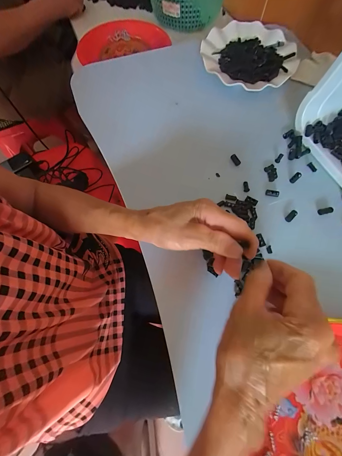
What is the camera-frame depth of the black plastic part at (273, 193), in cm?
31.3
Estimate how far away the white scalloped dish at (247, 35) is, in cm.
39.6
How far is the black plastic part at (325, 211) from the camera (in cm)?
30.2
